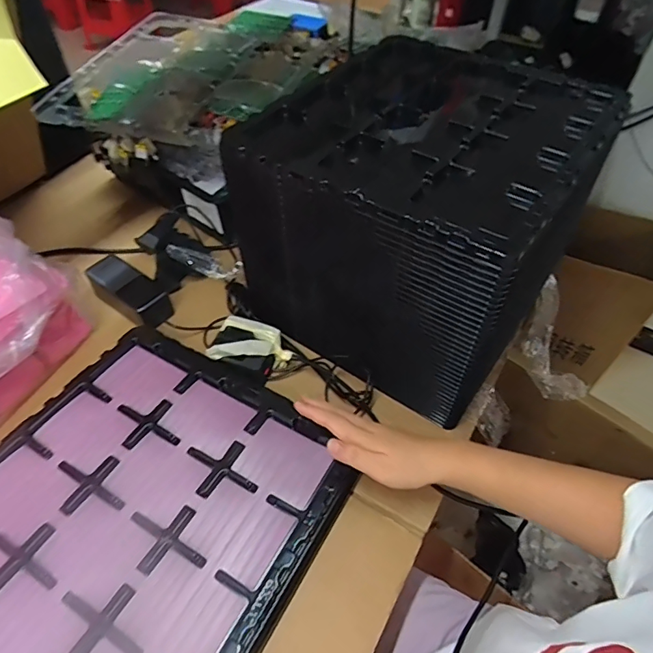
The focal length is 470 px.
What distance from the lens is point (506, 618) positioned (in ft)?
1.381

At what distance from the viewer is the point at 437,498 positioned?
20.46 inches

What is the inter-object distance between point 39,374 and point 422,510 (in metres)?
0.505

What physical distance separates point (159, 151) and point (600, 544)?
2.565 ft

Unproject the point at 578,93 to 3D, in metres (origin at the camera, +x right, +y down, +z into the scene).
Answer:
(0.301, -0.277, 0.560)

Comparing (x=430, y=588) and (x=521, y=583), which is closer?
(x=430, y=588)

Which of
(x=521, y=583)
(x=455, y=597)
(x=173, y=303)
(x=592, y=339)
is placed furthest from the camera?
(x=592, y=339)

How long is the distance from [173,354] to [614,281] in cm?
99.4

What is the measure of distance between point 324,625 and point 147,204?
698 millimetres

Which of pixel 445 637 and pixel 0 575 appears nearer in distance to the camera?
pixel 0 575

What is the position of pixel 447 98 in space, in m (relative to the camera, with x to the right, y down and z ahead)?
(0.147, -0.276, 0.569)

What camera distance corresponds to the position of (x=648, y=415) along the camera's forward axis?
5.910ft

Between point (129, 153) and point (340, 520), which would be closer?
point (340, 520)

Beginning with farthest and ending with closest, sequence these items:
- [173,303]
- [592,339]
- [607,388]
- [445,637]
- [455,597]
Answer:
[607,388] → [592,339] → [173,303] → [455,597] → [445,637]

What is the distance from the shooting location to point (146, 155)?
2.427 feet

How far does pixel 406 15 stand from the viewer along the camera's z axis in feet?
4.817

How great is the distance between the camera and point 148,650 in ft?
1.294

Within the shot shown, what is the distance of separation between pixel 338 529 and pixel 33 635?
287 mm

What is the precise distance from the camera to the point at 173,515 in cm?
46.8

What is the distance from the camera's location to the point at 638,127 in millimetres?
1147

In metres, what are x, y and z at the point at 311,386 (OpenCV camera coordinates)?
(-0.019, 0.079, 0.617)

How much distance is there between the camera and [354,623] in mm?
466

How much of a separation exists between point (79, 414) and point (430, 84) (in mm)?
586
